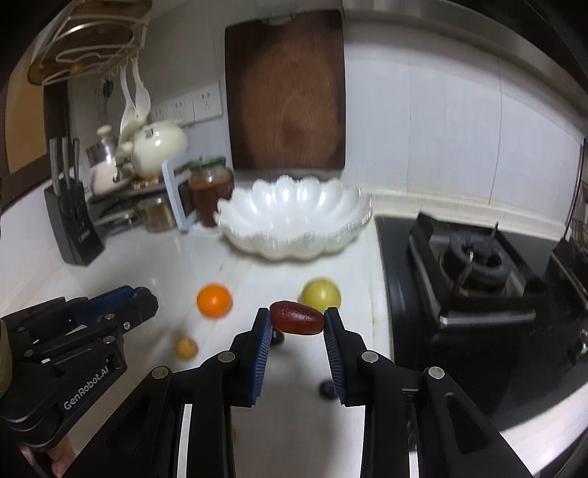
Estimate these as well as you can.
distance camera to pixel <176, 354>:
21.7 centimeters
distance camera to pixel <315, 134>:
42.9 centimeters
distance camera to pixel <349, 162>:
48.0 centimeters
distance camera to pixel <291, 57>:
33.9 centimeters
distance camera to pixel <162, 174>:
43.4 centimeters
